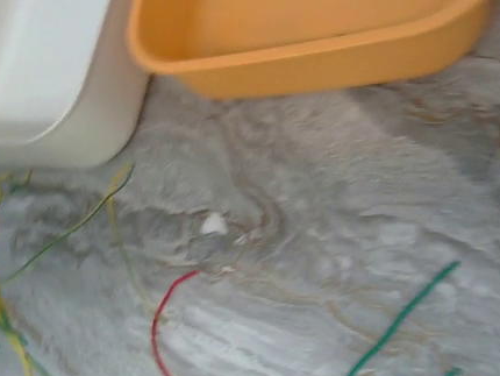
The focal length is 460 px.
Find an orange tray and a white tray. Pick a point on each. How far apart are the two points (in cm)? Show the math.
Orange tray: pixel (238, 23), depth: about 37.5 cm
White tray: pixel (23, 78), depth: about 49.2 cm
Difference in the image plane: about 23.7 cm
Depth difference = 49.2 - 37.5 = 11.7 cm
Straight-line distance = sqrt(difference in the image plane^2 + depth difference^2) = sqrt(23.7^2 + 11.7^2) = 26.4 cm
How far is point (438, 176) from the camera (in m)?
0.279
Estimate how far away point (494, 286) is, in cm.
25.0
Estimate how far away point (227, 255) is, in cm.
32.9
